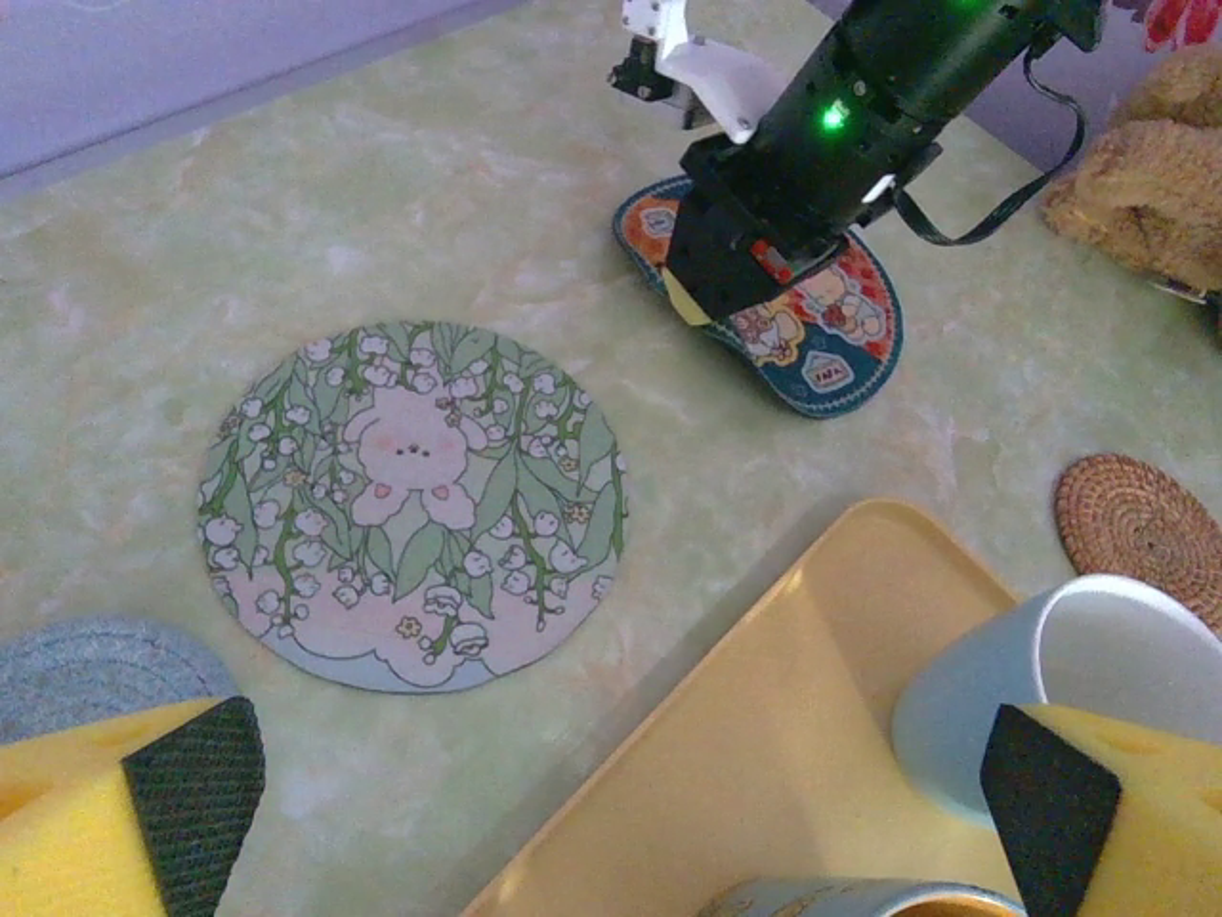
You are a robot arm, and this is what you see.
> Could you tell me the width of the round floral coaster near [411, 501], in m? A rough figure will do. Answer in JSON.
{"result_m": 0.18}
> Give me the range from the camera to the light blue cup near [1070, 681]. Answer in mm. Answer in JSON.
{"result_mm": 290}
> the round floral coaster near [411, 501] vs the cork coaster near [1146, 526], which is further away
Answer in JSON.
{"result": "cork coaster"}
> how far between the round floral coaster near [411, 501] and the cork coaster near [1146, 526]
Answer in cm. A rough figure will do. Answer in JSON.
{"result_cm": 39}
